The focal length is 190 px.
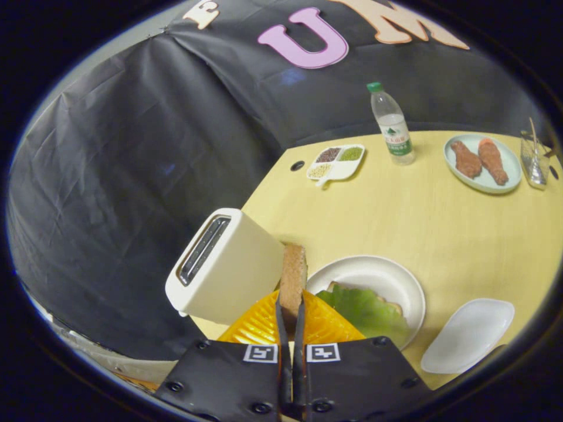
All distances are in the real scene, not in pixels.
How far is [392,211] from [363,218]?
6.0 centimetres

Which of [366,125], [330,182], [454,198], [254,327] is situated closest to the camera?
[254,327]

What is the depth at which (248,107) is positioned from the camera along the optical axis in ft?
2.46

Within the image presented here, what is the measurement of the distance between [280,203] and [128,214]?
64.0cm

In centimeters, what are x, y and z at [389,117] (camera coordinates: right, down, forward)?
(20.6, -21.4, 29.1)

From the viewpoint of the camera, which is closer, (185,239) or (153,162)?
(153,162)

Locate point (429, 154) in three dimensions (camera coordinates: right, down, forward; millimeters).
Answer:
(351, -163, 342)

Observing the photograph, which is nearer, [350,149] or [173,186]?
[350,149]

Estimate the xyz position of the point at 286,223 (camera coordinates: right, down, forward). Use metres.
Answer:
(0.012, 0.035, 0.461)

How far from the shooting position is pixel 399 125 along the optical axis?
29.4 cm

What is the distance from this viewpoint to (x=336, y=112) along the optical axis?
60.7 cm

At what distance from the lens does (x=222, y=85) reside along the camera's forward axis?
2.254 ft

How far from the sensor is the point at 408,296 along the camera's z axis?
0.20 meters

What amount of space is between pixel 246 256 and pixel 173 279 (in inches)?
5.37

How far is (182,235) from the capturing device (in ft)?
2.55

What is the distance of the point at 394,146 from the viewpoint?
1.111 ft

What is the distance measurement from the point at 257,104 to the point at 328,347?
0.91 metres

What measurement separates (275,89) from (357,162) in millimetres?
498

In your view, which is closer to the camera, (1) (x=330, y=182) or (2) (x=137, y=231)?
(1) (x=330, y=182)

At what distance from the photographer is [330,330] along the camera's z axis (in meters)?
0.08

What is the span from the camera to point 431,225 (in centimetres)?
24.9

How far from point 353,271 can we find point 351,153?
373 millimetres

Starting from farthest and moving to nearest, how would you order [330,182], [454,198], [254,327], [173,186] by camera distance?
[173,186] → [330,182] → [454,198] → [254,327]
